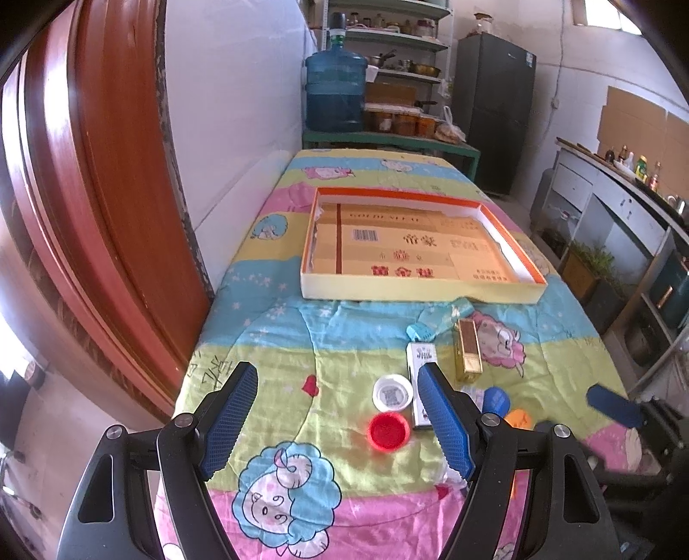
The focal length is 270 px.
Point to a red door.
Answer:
(86,194)

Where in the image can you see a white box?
(417,362)

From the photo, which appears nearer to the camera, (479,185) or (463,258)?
(463,258)

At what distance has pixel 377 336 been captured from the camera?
0.800 ft

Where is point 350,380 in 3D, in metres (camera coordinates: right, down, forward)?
(0.009, 0.070, 0.212)

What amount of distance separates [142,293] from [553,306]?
1.527 ft

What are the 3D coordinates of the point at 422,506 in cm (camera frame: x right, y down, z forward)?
(5.8, 14.7, 13.5)

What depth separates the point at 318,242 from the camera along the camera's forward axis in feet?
1.116

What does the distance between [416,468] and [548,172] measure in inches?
79.32

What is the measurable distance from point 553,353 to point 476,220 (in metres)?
0.289

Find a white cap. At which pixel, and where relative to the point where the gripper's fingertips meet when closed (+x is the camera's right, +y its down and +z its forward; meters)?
[392,392], offset (0.042, 0.042, 0.066)

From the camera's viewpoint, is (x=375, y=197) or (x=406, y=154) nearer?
(x=375, y=197)

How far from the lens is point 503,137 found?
1640 millimetres

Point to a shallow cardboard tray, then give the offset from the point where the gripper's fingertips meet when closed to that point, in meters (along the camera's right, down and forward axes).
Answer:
(414,297), offset (0.079, -0.032, 0.143)

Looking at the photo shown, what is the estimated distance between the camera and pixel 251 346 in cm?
23.0

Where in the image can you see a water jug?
[336,91]

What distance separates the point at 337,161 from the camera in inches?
26.01

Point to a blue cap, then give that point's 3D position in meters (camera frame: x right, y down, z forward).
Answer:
(495, 399), at (0.130, 0.086, 0.182)

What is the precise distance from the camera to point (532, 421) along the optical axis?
0.173 metres

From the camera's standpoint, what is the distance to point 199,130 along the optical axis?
20.1 cm

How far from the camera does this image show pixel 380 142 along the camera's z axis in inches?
39.44

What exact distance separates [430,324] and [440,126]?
1.194 metres

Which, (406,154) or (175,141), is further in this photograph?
(406,154)
